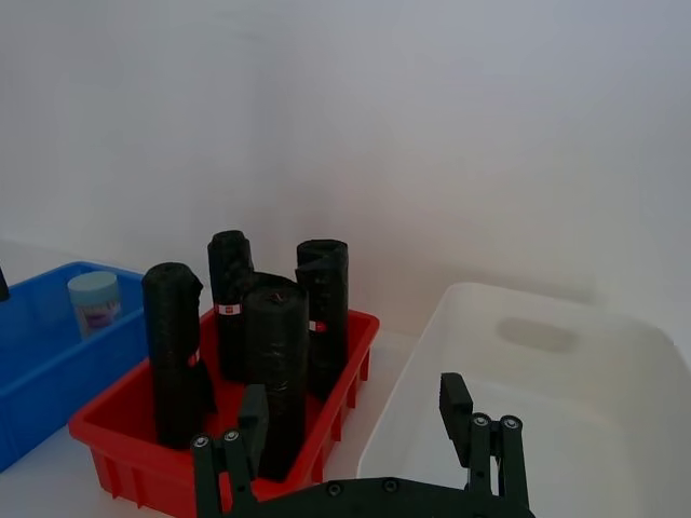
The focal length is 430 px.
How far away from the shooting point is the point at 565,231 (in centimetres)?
45.3

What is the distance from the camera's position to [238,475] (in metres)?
0.127

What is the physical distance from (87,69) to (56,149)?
6.00 inches

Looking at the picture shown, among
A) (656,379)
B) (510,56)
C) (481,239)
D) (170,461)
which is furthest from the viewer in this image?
(481,239)

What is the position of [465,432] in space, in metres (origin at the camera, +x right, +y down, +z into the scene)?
(0.041, 0.058, 0.141)

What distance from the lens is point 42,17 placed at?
58.3 centimetres

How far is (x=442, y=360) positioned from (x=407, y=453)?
0.114 meters

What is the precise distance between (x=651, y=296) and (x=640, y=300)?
0.011 metres

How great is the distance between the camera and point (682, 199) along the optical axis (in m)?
0.404

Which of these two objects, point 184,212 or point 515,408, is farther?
point 184,212

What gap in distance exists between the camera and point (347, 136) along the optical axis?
19.71 inches

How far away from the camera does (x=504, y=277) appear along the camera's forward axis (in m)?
0.494

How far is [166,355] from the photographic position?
32.9 centimetres

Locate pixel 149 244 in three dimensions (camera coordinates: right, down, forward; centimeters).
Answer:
(-30.7, -2.4, 67.1)

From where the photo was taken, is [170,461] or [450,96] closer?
[170,461]

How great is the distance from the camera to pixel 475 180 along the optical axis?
0.467m

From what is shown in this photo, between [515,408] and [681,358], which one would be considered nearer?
[681,358]

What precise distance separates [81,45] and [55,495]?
0.557m

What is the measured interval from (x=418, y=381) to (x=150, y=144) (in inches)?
19.45

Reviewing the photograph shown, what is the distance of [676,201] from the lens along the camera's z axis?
1.334 feet

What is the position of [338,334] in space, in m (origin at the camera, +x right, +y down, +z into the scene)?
(-0.005, 0.072, 0.409)

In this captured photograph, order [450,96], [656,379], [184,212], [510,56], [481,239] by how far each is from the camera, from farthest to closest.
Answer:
[184,212], [481,239], [450,96], [510,56], [656,379]

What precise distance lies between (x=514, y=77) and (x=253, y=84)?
29.8 cm
